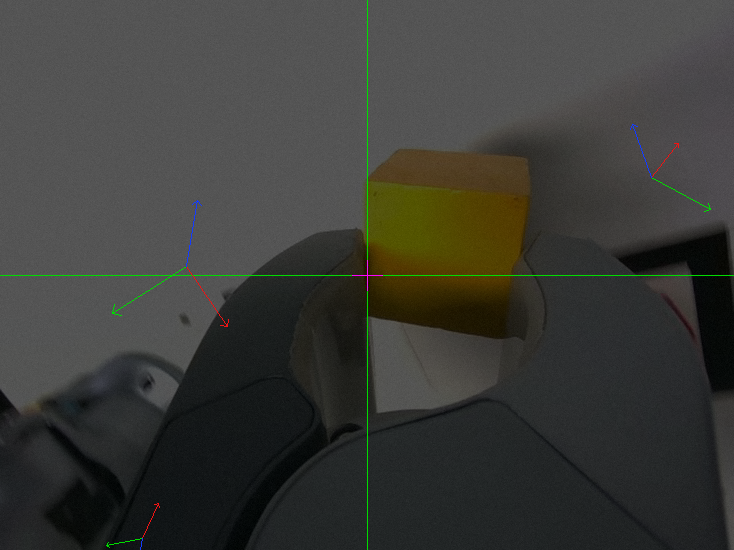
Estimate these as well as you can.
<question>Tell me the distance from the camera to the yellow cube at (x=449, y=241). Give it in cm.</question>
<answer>10.7</answer>
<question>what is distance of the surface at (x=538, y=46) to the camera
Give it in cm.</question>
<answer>20.3</answer>
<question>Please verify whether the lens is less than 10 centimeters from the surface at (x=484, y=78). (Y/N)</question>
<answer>N.</answer>
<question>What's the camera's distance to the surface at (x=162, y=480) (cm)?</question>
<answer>6.2</answer>
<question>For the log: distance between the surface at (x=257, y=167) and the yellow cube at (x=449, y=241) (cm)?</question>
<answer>18.2</answer>
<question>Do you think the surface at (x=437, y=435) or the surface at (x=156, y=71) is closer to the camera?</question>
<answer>surface at (x=437, y=435)</answer>
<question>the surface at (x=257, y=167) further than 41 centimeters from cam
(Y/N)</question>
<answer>N.</answer>
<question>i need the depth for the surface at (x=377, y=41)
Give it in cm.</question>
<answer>21.7</answer>
